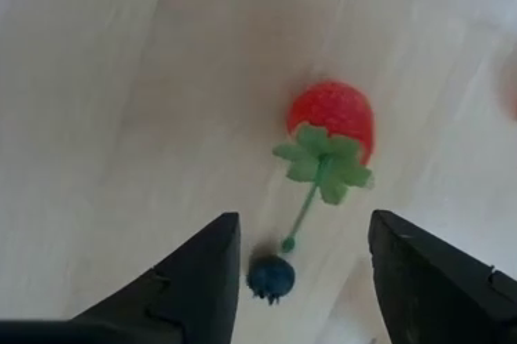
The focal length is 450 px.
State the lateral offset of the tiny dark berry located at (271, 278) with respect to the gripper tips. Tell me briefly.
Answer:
Maybe 0.004 meters to the left.
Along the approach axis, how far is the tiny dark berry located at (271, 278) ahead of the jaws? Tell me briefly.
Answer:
Around 0.033 meters forward.
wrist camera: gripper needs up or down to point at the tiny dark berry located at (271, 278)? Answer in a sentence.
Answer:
Shift down.
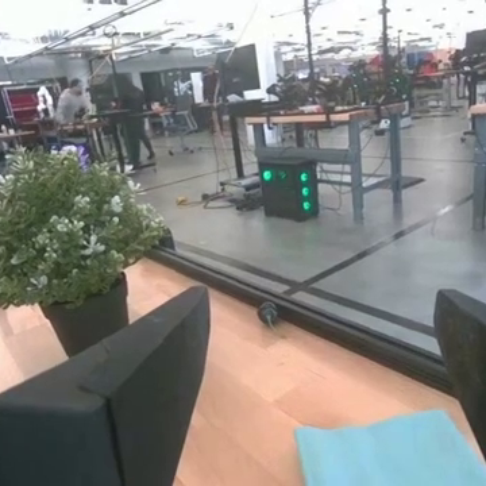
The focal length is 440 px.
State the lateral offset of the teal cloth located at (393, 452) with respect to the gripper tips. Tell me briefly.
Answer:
Maybe 0.064 meters to the right.
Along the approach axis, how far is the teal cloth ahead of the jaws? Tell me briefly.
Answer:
Around 0.126 meters forward.
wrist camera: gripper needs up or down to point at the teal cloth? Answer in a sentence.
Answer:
Shift down.
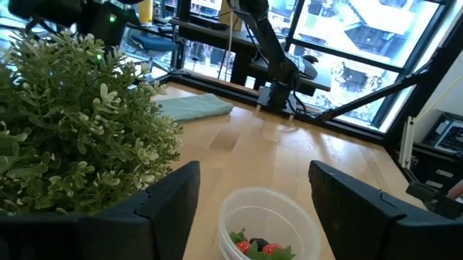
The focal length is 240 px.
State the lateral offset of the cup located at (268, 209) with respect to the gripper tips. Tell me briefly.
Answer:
Maybe 0.032 meters to the right.
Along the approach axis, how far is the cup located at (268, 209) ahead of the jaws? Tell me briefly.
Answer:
Around 0.143 meters forward.
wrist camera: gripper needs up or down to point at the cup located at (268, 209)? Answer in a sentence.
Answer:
Shift down.
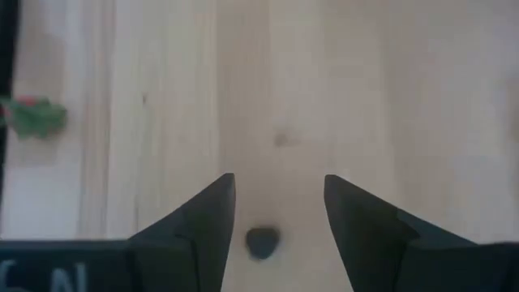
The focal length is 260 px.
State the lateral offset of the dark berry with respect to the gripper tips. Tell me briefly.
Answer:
Maybe 0.008 meters to the left.
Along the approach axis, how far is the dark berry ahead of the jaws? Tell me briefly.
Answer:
Around 0.066 meters forward.
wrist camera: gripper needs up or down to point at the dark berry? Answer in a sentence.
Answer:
Shift down.
